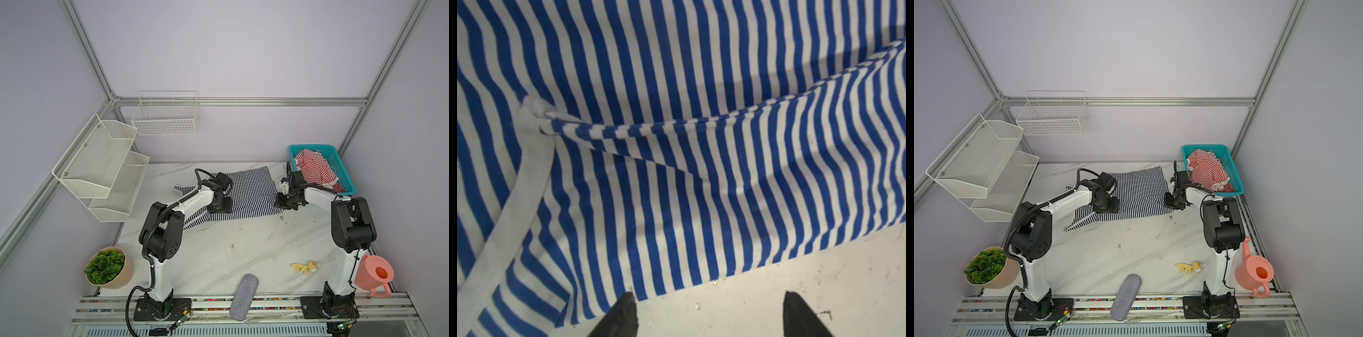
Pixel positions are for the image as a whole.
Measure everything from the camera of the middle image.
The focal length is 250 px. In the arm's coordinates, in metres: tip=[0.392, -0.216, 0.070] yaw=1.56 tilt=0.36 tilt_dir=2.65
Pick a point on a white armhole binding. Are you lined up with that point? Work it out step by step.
White armhole binding: pixel (519, 216)
Where the gripper would land: (702, 251)
Offset right in the image ~ -0.090 m
Offset up in the image ~ 0.023 m
Image right, in the arm's axes = (cos(yaw), sin(yaw)) = (cos(1.56), sin(1.56)) = (0.011, 1.000)
Image up, in the arm's axes = (-sin(yaw), cos(yaw)) = (-1.000, 0.011)
Move = offset right * image right + offset up * image up = -0.090 * (0.011, 1.000) + 0.023 * (-1.000, 0.011) = (-0.024, -0.090) m
Goal = tip + move = (0.392, -0.216) + (-0.024, -0.090) = (0.368, -0.306) m
Length of the move = sqrt((-0.024)**2 + (-0.090)**2) = 0.093 m
Lined up (within 0.02 m)? 0.093 >= 0.02, so no
